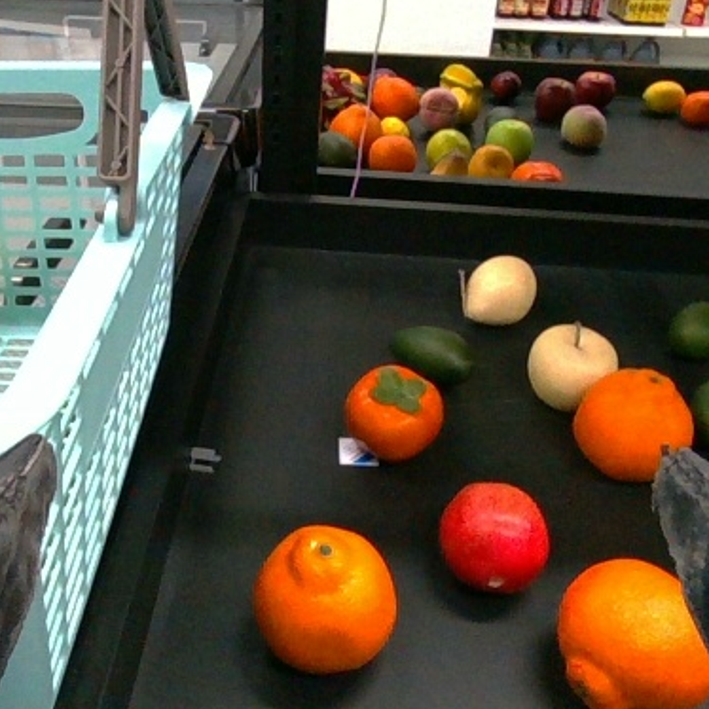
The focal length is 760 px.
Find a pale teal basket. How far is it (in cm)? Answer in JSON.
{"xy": [91, 338], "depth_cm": 21.9}
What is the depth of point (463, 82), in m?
1.65
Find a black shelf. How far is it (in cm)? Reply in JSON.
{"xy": [253, 414], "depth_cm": 73.2}
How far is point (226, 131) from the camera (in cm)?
97.7
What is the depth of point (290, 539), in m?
0.51
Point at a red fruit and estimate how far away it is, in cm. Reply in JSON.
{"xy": [491, 535], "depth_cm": 53.8}
